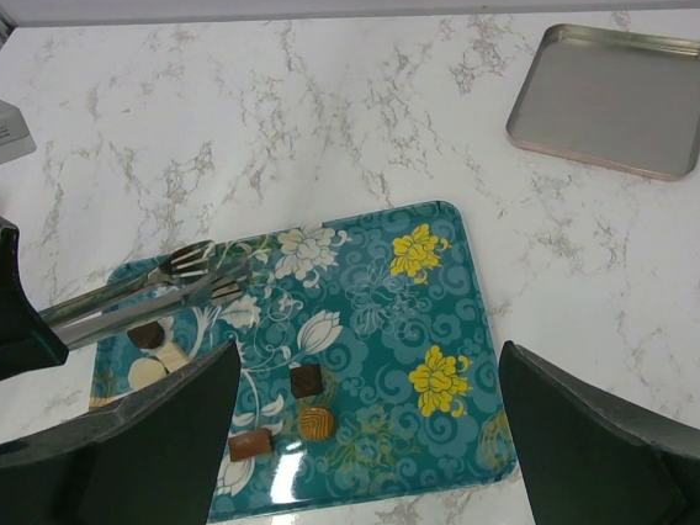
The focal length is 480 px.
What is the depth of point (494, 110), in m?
0.536
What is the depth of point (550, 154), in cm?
49.8
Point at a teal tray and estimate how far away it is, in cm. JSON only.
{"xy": [472, 301], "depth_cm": 44.0}
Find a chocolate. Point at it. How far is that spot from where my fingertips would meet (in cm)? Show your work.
Where the fingertips would meet: pixel (366, 356), depth ≈ 14.9 cm
Chocolate: pixel (306, 381), depth ≈ 42.1 cm
Forward = object depth − fingertip depth = 42.1 − 14.9 = 27.2 cm
Right of the fingertips ≈ -5.6 cm
Down from the fingertips ≈ 5.9 cm
Total distance = √(forward² + right² + down²) = √(27.2² + (-5.6)² + 5.9²) = 28.4 cm
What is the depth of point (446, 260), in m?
0.463
